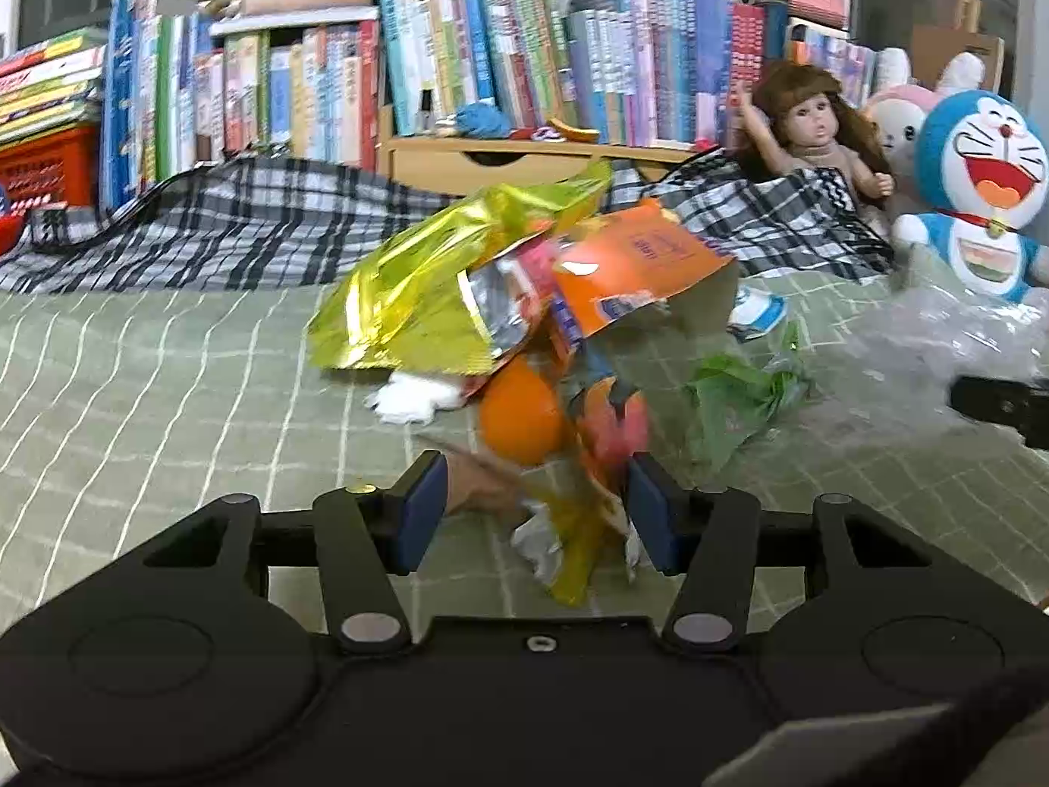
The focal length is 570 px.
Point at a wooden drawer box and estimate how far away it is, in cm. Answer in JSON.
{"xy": [513, 160], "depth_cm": 64.4}
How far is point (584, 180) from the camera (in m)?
0.296
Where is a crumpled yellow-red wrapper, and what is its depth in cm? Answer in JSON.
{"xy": [581, 532], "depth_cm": 19.5}
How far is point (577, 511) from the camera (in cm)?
20.4
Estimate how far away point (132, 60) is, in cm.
47.6
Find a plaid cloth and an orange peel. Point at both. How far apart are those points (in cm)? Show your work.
Plaid cloth: pixel (240, 221), depth ≈ 56.0 cm
Orange peel: pixel (521, 414), depth ≈ 24.0 cm
Gap across the image ≈ 35.9 cm
Depth gap = 56.0 - 24.0 = 32.0 cm
Distance = sqrt(gap across the image^2 + depth gap^2) = sqrt(35.9^2 + 32.0^2) = 48.1 cm
